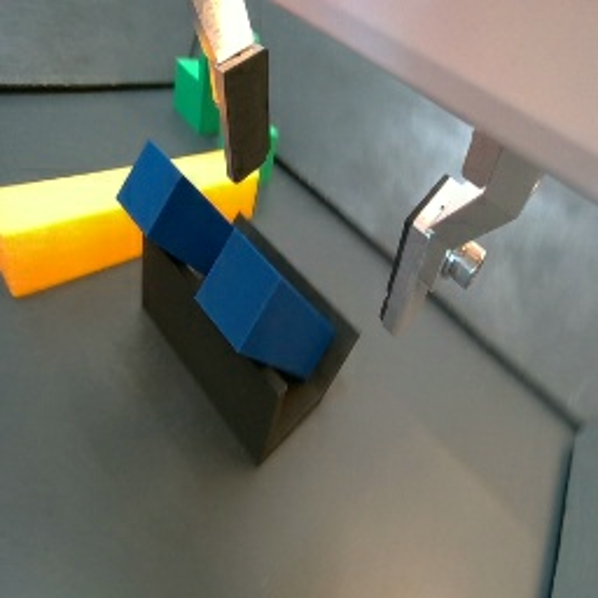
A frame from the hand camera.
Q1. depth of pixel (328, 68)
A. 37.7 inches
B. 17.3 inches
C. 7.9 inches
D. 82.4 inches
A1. B

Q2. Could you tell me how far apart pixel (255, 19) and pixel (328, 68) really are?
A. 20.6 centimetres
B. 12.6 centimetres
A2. B

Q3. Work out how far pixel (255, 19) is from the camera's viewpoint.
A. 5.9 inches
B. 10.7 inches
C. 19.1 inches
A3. C

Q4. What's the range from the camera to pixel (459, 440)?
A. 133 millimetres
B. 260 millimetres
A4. B

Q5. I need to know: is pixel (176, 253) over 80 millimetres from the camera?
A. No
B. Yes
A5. B

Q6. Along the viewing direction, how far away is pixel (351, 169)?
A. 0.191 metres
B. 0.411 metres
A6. B

